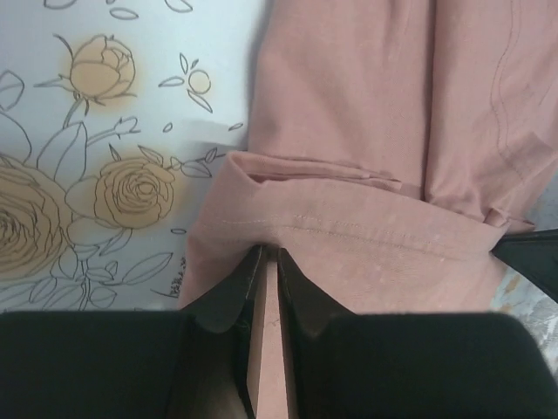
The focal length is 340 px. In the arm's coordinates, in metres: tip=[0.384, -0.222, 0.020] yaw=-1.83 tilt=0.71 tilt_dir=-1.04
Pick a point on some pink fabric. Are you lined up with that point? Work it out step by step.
Pink fabric: at (366, 131)
Going straight down, the gripper lands at: (266, 252)
Error right in the picture ≈ 0.049 m
Error up in the picture ≈ 0.048 m
Picture right, in the arm's axes = (cos(yaw), sin(yaw)) = (cos(-1.83), sin(-1.83)) = (-0.256, -0.967)
Picture up, in the arm's axes = (-sin(yaw), cos(yaw)) = (0.967, -0.256)
Move = error right · picture right + error up · picture up = 0.049 · (-0.256, -0.967) + 0.048 · (0.967, -0.256) = (0.034, -0.060) m
New position = tip + move = (0.384, -0.222) + (0.034, -0.060) = (0.418, -0.282) m
Length of the move = √(0.034² + (-0.060)²) = 0.069 m
Lined up (within 0.02 m)? 0.069 ≥ 0.02, so no
